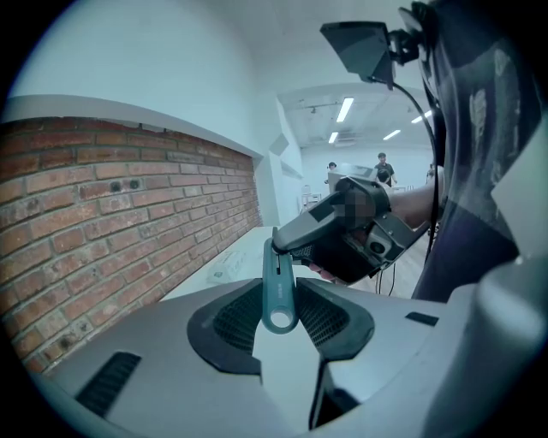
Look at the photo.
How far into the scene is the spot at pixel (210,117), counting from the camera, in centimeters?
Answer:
approximately 49.9cm
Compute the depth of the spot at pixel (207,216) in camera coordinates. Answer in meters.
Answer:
approximately 0.662m
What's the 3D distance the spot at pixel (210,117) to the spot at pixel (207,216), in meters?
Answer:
approximately 0.515m
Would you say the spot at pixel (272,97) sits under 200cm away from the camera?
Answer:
yes
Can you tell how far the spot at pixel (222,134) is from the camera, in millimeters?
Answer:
approximately 595mm
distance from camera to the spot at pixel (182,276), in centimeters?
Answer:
approximately 47.0cm
